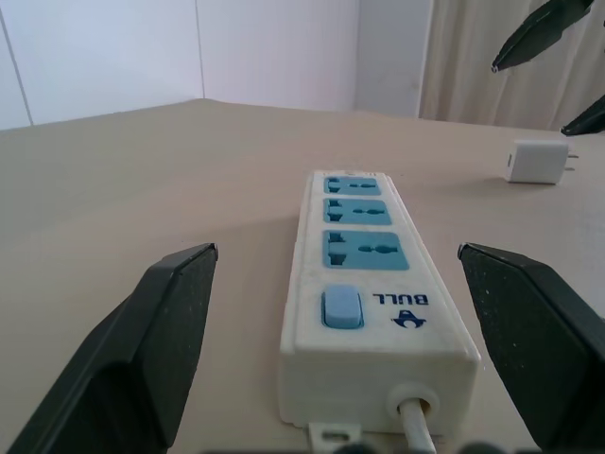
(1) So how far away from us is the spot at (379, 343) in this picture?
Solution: 108 mm
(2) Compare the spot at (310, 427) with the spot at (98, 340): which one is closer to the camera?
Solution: the spot at (98, 340)
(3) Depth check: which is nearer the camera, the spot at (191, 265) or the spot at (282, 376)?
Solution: the spot at (191, 265)
